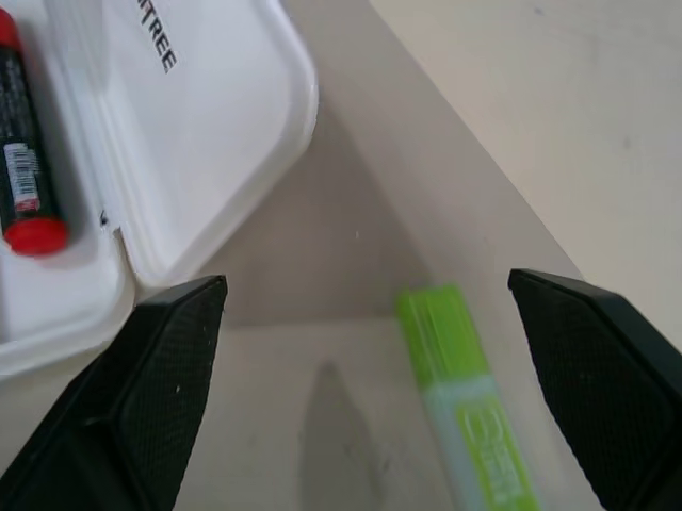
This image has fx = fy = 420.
Q: What's nearer the camera in this picture, the spot at pixel (167,440) or the spot at pixel (540,335)?
A: spot at pixel (167,440)
Q: I'm trying to tell which is farther from the camera, the spot at pixel (124,162) or the spot at pixel (390,224).
A: spot at pixel (390,224)
Q: Work out how far the spot at pixel (83,176) is from the camera's viewpoint. (in cm) Number only.
A: 15.9
Q: Taking depth into account, what's the distance between the spot at pixel (540,335) and the spot at pixel (83,176), in cm? Number only.
A: 16.3
Q: How far back from the lens is the spot at pixel (428,317), in cm? Number only.
A: 16.2
Q: Estimate the real-world distance between the spot at pixel (124,162) and the spot at pixel (390,224). (in cm) Number only.
A: 11.0
Q: The spot at pixel (639,407) is how far from the camera, in cm? Number only.
A: 6.0
Q: Could you tell me how far apart the spot at pixel (428,317) and the spot at pixel (639,407) really are, in cm? Number only.
A: 10.2
